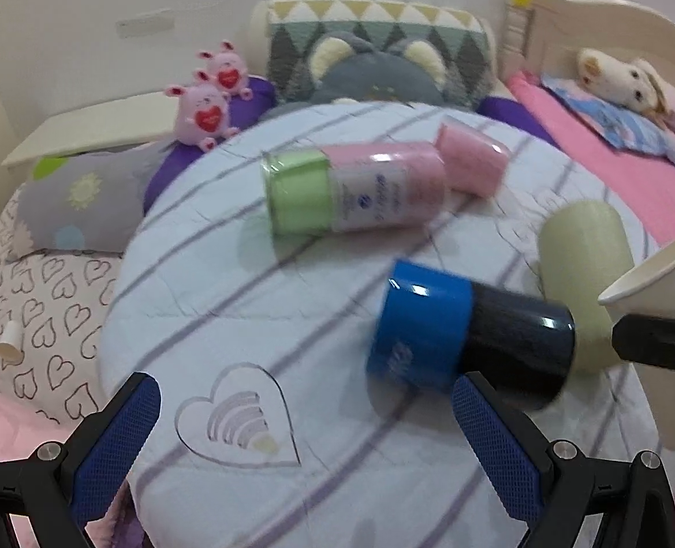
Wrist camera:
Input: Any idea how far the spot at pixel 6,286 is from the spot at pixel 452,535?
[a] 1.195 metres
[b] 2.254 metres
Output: [a] 1.195 metres
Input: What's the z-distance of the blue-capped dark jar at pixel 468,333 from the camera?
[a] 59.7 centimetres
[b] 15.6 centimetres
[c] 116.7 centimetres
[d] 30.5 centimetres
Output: [b] 15.6 centimetres
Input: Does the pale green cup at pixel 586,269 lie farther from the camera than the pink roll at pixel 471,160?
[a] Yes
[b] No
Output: [b] No
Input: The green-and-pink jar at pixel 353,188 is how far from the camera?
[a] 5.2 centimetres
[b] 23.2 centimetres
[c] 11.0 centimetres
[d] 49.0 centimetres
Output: [b] 23.2 centimetres
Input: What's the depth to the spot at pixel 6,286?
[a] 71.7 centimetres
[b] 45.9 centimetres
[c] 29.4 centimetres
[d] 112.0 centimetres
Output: [a] 71.7 centimetres
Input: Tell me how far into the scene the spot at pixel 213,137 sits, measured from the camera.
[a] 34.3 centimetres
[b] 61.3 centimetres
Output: [b] 61.3 centimetres
